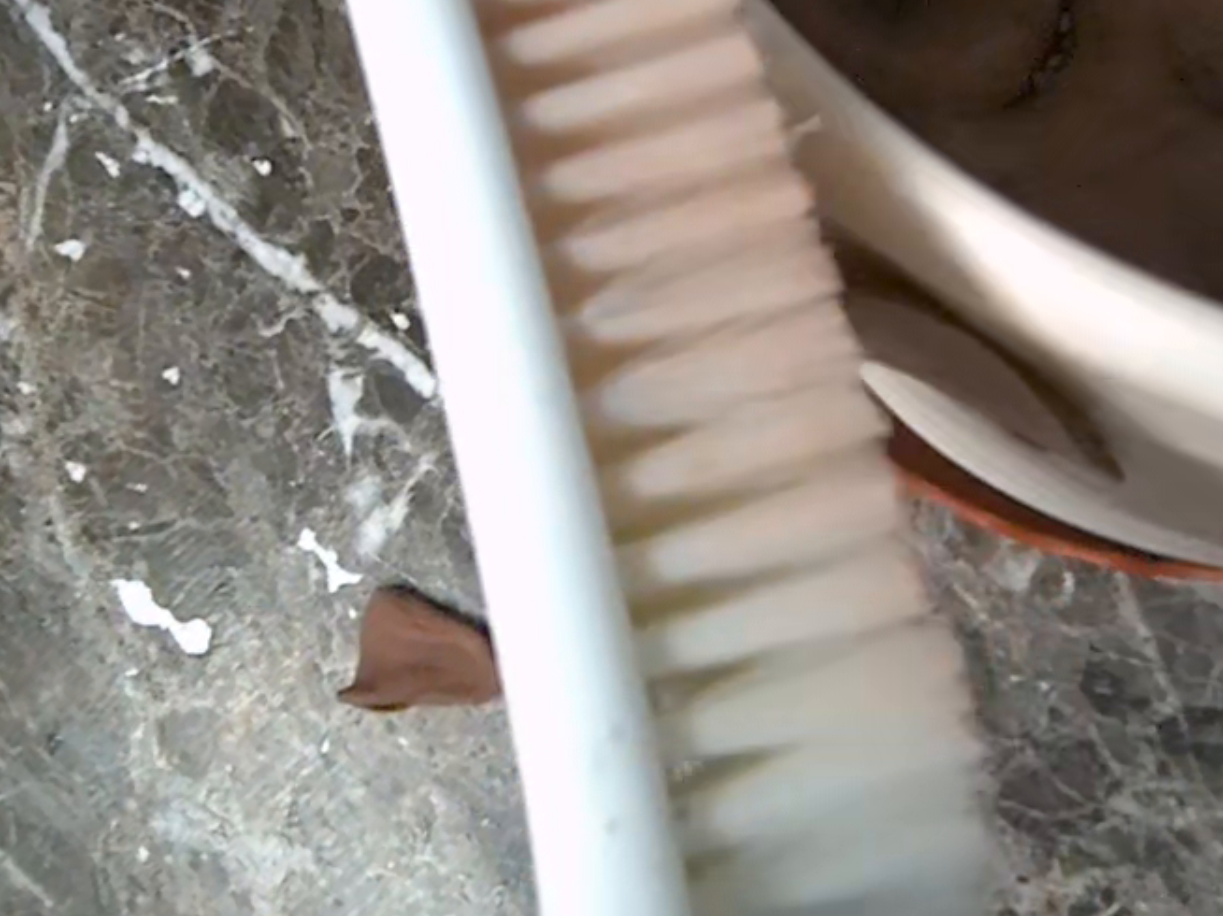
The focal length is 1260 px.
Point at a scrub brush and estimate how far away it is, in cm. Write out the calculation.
Location: (539, 378)
Edge pixels: (494, 640), (919, 576)
Apparent size = sqrt((919 - 494)^2 + (640 - 576)^2) = 430 px
Real size ≈ 2.9 cm
Depth = focal length * real size / apparent size = 1260 * 2.9 / 430 = 8.5 cm
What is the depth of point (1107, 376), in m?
0.099
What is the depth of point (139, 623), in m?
0.306
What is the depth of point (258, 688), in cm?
29.6
